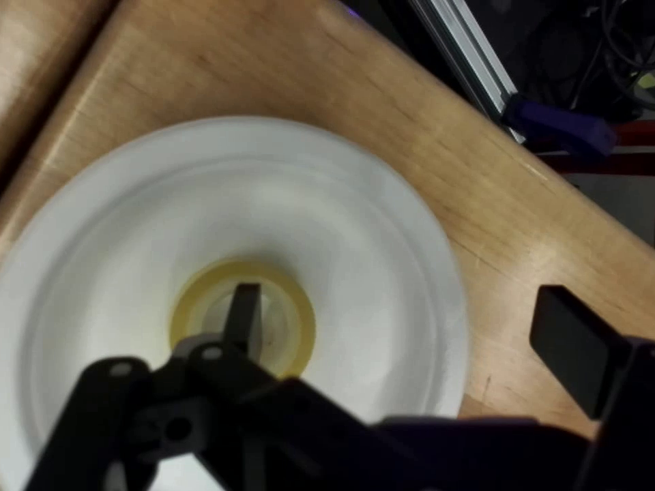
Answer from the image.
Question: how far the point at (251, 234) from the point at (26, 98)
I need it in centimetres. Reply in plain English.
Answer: The Euclidean distance from the point at (251, 234) to the point at (26, 98) measures 8 cm.

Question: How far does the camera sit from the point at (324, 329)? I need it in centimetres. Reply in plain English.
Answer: From where the picture was taken, the point at (324, 329) is about 18 cm away.

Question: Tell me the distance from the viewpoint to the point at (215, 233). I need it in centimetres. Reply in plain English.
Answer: The point at (215, 233) appears at a camera distance of 16 cm.

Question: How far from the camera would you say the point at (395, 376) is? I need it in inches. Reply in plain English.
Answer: The estimated depth of the point at (395, 376) from the camera is 7 in.

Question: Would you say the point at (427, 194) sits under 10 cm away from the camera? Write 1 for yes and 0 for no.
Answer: 0

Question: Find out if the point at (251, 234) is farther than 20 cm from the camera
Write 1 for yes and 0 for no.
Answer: 0

